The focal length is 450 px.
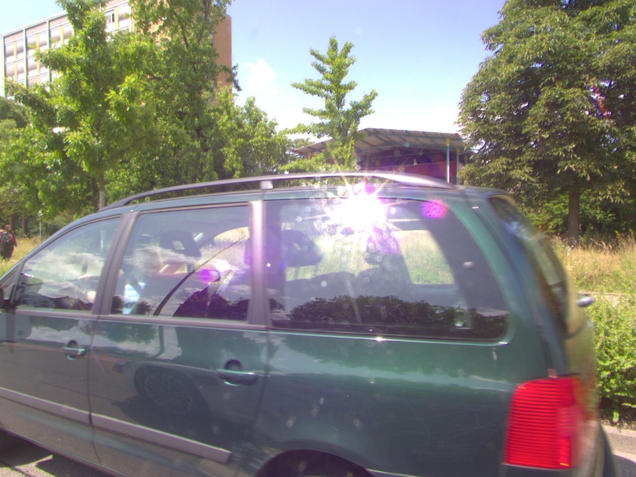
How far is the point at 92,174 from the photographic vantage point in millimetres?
7516

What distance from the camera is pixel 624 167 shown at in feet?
46.3

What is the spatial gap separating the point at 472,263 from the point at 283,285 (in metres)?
2.20

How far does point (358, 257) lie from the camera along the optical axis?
1651 mm

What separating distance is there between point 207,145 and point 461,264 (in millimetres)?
22059

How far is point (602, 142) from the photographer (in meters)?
13.4

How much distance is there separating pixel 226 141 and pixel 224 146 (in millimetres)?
1742

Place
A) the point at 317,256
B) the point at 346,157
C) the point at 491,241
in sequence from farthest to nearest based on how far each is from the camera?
the point at 346,157 > the point at 317,256 > the point at 491,241

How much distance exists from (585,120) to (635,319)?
9613 millimetres

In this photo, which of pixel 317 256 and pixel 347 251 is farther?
pixel 317 256

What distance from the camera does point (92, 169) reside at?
7.16 m

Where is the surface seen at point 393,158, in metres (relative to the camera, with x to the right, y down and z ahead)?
(9.65, -9.89, 58.29)

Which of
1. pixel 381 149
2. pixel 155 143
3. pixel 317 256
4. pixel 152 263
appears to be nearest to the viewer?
pixel 317 256

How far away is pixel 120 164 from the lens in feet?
28.3

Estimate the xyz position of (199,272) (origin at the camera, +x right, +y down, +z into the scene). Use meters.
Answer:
(-0.73, 0.20, 2.71)

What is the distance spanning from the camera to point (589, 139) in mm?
12508

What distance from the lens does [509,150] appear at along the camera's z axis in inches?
568

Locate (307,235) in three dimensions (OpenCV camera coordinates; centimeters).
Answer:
(-5, -1, 200)

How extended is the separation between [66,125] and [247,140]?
1108 cm

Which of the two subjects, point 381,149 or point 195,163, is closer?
point 195,163

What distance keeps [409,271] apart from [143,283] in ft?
5.63

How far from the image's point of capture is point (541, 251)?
5.20 ft

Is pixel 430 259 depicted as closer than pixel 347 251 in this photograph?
Yes
